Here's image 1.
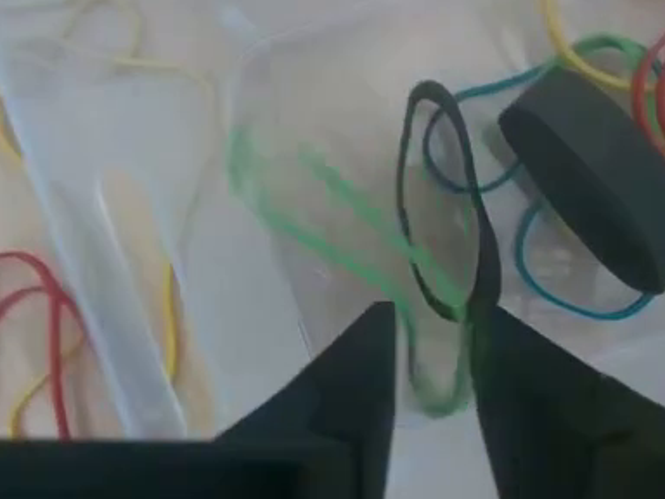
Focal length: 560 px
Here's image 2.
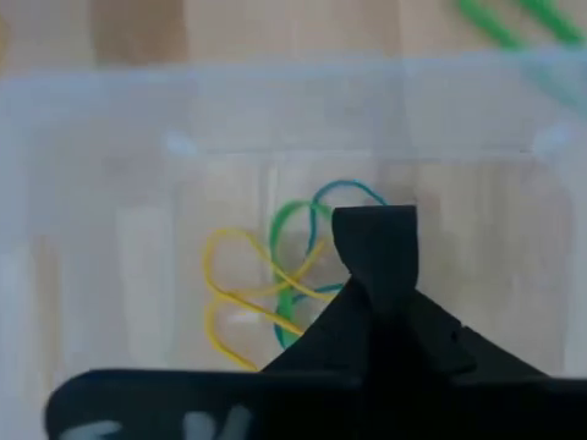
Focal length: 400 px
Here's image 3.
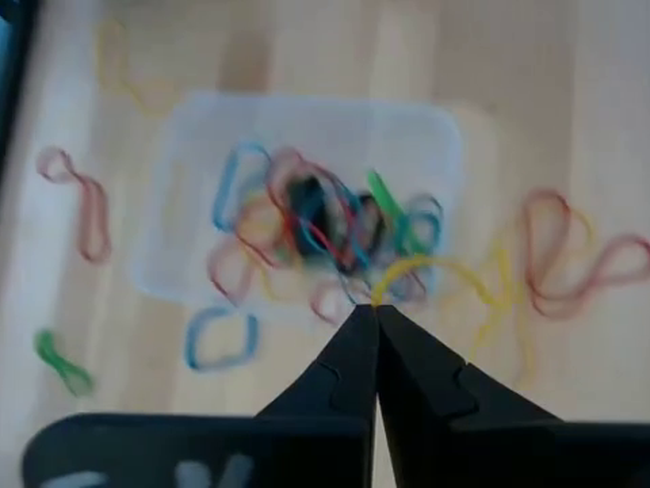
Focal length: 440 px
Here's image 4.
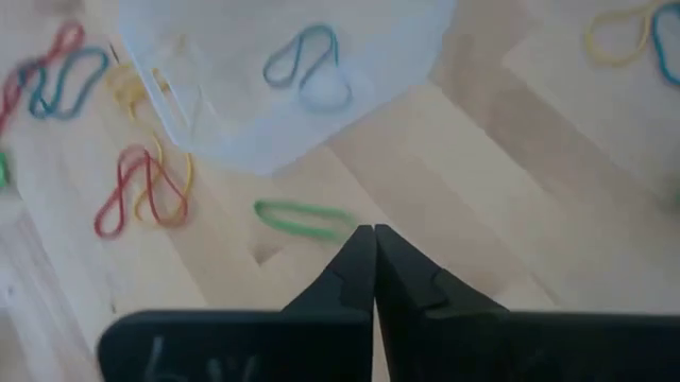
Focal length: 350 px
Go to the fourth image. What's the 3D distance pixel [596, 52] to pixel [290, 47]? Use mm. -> 234
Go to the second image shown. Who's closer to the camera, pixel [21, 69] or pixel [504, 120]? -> pixel [504, 120]
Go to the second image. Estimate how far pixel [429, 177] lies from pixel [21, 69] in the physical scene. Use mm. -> 192
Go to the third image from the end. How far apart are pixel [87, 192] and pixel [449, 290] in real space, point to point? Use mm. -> 165
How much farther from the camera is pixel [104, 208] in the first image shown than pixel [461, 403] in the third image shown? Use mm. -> 113
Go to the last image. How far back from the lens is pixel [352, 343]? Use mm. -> 34
